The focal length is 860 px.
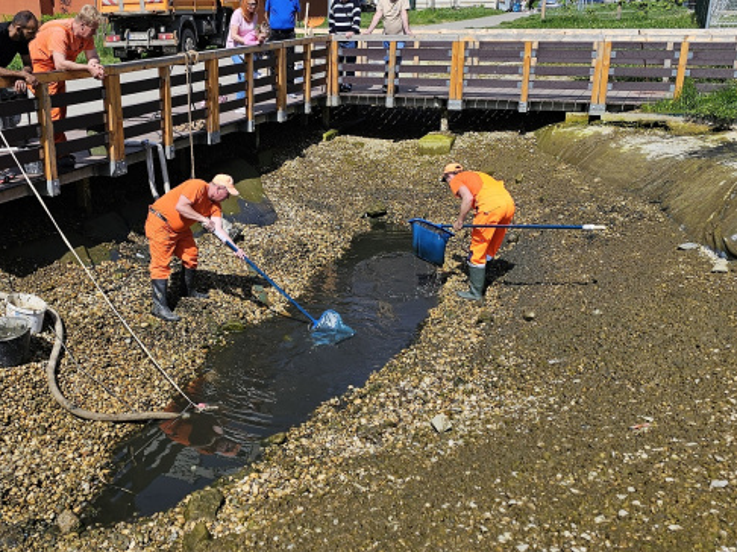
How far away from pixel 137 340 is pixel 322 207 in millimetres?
6177

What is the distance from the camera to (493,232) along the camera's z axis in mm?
10140

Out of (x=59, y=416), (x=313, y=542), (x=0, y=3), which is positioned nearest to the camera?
(x=313, y=542)

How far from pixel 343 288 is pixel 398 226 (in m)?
2.76

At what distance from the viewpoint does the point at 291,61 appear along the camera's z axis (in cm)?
1566

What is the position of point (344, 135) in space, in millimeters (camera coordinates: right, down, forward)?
(-494, -2845, 17460)

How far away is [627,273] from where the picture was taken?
10592 mm

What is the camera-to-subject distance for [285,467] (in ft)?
22.4

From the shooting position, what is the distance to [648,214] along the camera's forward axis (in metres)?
12.6

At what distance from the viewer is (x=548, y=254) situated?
38.5ft

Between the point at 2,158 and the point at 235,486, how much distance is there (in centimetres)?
476

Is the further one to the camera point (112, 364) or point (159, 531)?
point (112, 364)

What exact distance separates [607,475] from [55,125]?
701 centimetres

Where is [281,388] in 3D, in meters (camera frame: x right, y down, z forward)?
(-0.85, 1.10, 8.32)

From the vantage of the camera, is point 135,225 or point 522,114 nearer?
point 135,225

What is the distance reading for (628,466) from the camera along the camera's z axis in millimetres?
6442

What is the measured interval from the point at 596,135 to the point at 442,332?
7.34m

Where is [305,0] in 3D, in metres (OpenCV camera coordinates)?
(-3.20, -13.86, 43.13)

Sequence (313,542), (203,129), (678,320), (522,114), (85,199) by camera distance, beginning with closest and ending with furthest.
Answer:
(313,542) < (678,320) < (85,199) < (203,129) < (522,114)

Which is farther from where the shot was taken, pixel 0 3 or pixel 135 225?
pixel 0 3

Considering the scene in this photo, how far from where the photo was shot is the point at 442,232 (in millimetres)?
10997

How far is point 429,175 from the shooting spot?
614 inches

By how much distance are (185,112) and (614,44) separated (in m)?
7.91
